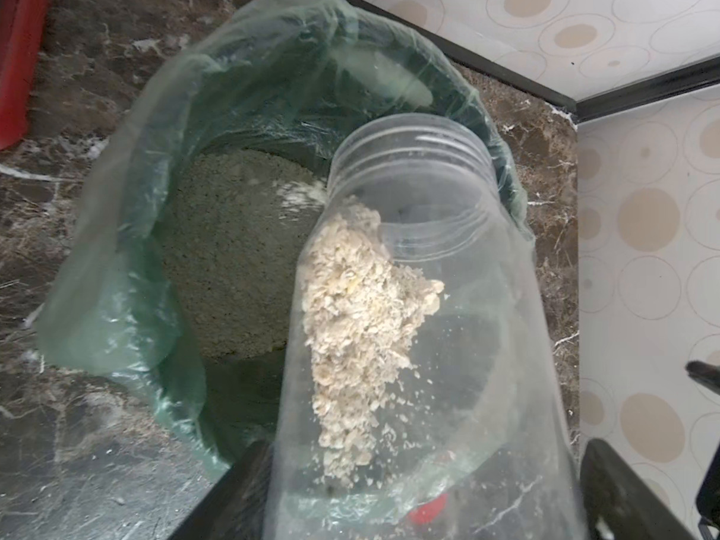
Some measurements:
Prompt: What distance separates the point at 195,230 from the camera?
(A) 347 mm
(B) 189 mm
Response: A

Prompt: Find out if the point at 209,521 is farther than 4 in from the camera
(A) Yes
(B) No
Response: B

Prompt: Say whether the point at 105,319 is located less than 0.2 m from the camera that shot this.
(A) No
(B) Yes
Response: B

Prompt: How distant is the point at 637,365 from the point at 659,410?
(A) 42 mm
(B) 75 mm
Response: B

